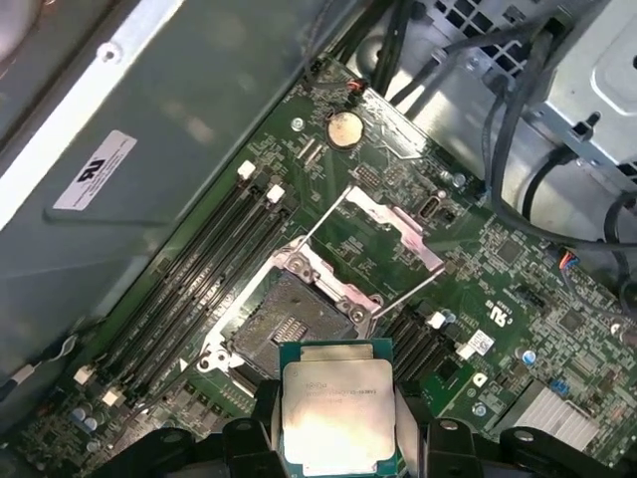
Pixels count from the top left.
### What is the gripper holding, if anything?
A computer processor

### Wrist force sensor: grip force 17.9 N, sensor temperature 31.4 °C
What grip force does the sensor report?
17.9 N

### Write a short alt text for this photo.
A robot gripper holds a processor above an open socket on a green motherboard inside a computer case.

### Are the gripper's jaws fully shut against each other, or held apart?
Held apart

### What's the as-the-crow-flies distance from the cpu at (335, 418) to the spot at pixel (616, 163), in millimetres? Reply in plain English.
Measured point to point, the cpu at (335, 418) and the spot at pixel (616, 163) are 148 mm apart.

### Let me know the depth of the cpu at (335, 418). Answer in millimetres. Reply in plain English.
The photo places the cpu at (335, 418) at a depth of 150 mm.

